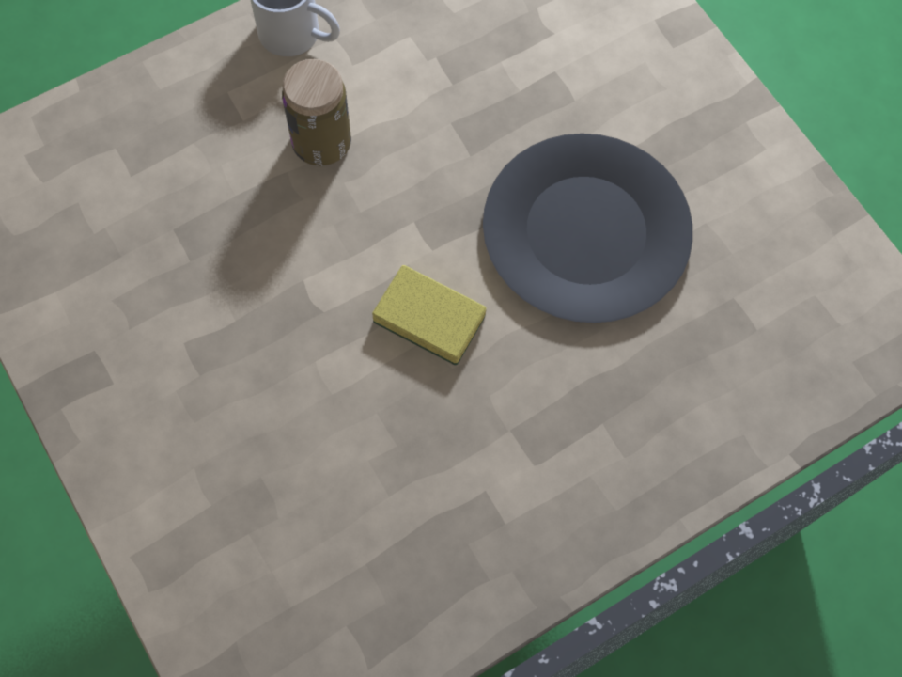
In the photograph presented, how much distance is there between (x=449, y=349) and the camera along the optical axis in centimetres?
122.2

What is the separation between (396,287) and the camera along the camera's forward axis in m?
1.246

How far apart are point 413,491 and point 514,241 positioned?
11.76 inches

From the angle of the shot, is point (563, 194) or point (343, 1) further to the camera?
point (343, 1)

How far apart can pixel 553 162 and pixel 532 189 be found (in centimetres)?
4.2

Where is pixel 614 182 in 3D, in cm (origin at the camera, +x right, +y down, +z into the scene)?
(18.5, -17.6, 131.9)

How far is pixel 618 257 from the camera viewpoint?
1287mm

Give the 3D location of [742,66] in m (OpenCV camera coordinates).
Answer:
(0.345, -0.322, 1.384)

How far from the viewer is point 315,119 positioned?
1230 mm

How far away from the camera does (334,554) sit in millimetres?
1167

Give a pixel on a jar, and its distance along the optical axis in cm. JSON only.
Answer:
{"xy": [317, 112], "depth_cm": 122.0}

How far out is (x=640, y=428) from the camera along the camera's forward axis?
1.221 metres

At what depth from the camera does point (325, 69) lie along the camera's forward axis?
1.231 meters

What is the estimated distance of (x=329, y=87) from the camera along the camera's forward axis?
4.011ft

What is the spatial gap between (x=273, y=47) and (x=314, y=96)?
181 millimetres

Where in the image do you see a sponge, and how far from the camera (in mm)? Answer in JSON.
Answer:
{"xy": [428, 314], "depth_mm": 1236}

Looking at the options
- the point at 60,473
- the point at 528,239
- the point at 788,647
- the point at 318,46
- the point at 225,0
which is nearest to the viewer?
the point at 60,473

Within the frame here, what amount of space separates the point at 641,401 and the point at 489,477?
0.181 metres

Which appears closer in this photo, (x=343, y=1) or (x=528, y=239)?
(x=528, y=239)
